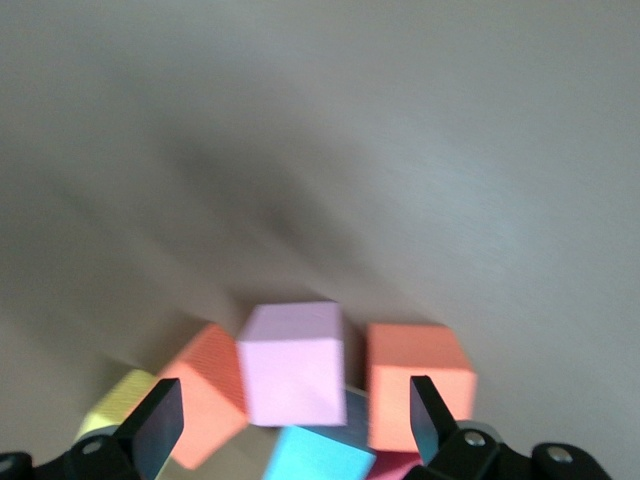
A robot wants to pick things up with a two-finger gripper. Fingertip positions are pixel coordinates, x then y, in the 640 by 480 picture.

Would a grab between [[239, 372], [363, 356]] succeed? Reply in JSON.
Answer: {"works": true}

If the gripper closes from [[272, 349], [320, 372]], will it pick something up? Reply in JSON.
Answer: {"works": false, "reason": "too_narrow"}

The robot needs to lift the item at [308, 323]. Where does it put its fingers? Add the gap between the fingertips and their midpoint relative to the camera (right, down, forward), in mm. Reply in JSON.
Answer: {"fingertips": [[237, 333], [355, 387]], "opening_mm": 90, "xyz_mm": [-18, 83, 268]}

